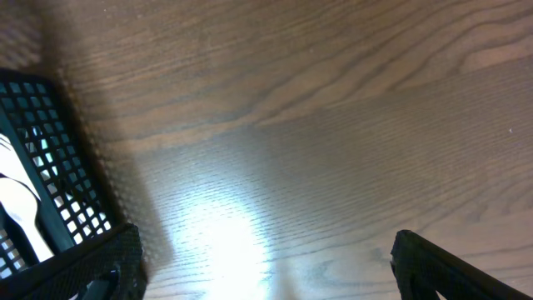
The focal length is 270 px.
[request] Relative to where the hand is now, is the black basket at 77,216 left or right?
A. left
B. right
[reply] A
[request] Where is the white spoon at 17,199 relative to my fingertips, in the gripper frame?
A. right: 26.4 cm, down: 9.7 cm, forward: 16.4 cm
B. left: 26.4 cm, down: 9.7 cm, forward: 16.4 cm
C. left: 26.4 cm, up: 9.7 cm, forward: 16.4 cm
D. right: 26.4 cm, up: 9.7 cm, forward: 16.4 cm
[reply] B
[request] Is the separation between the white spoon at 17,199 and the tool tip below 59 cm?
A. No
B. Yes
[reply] B
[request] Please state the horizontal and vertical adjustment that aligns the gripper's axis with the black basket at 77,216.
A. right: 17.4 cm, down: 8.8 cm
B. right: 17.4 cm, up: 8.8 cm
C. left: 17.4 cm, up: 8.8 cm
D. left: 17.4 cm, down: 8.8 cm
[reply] D
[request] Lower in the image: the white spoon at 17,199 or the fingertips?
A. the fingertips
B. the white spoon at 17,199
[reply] A
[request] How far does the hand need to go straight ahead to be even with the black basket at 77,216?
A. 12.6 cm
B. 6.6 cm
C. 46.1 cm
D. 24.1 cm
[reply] A
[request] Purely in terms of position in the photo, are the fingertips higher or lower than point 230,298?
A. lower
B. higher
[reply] B
